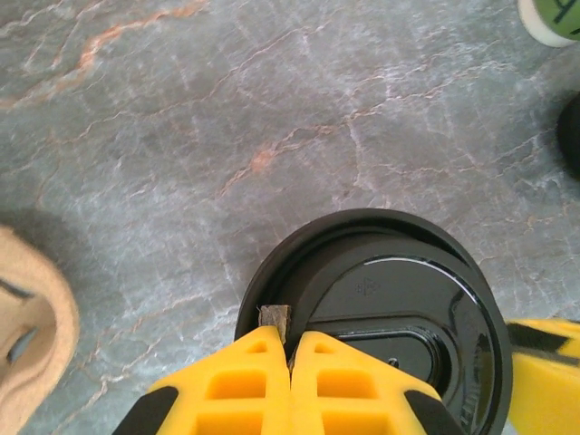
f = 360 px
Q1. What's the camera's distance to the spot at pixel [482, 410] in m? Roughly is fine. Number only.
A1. 0.10

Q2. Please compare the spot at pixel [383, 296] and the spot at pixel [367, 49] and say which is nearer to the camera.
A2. spot at pixel [383, 296]

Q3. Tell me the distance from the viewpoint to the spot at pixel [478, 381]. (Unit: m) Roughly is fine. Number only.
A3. 0.10

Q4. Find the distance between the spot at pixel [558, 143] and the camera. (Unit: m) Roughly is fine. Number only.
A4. 0.25

